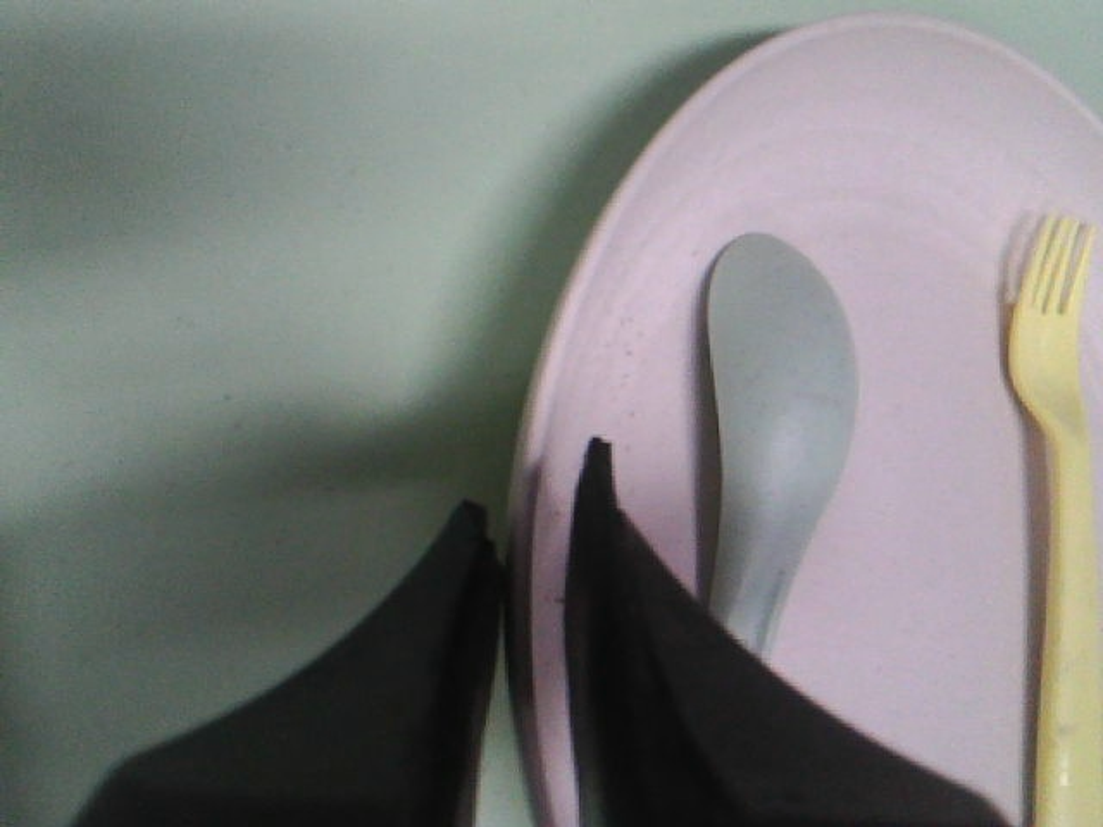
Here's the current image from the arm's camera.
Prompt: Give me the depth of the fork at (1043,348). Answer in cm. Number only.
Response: 22.4

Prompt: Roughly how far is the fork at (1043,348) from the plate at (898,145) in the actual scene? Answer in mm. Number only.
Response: 73

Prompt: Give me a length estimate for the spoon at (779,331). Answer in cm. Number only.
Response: 7.6

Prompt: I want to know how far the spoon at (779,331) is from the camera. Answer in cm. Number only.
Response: 17.4

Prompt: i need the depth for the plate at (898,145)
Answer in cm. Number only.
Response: 19.5

